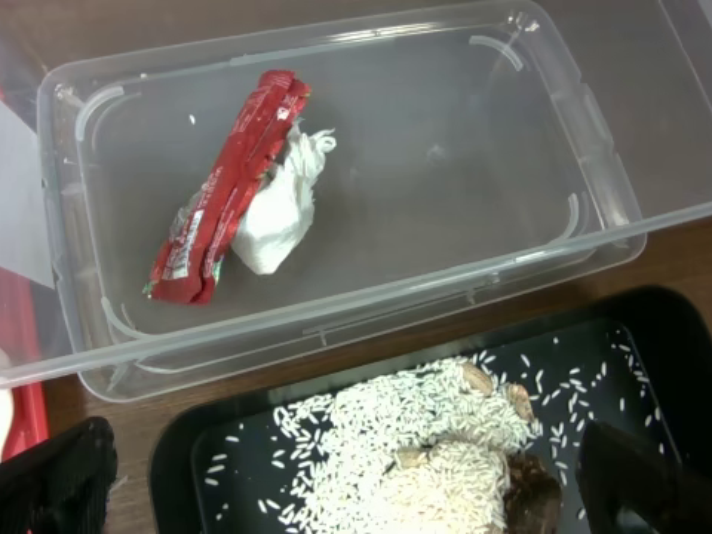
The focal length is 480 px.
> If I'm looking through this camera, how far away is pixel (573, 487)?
I'd estimate 24.4 cm.
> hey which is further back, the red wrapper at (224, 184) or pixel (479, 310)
Pixel (479, 310) is the farther one.
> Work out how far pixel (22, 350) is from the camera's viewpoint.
Estimated at 16.7 cm.
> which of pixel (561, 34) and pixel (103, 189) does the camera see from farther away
Pixel (561, 34) is the more distant one.
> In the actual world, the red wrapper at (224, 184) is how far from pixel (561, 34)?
~23.3 cm
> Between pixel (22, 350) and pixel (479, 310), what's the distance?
The distance is about 20.9 cm.
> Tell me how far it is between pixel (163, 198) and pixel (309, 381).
My estimate is 12.4 cm.
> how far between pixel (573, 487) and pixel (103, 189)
The distance is about 28.7 cm.
